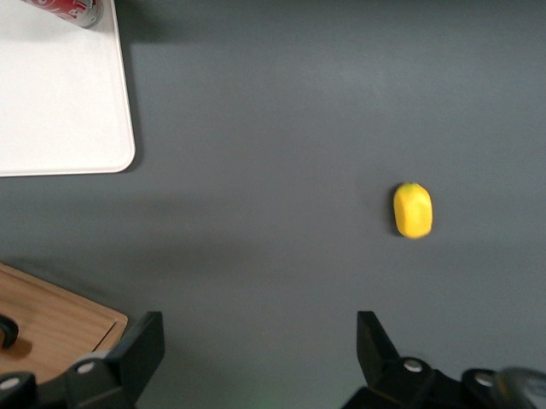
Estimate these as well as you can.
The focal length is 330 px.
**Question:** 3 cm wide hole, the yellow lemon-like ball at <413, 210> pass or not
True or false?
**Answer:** false

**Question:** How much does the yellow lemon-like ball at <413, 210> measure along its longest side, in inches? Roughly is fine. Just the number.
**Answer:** 3

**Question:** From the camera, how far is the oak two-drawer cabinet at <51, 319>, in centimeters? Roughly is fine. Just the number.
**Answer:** 45

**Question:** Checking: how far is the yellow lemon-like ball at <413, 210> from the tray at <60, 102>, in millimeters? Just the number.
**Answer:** 499

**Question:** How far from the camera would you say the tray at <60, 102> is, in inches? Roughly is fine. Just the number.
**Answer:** 17

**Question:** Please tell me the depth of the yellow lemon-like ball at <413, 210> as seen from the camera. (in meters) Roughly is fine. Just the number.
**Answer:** 0.45

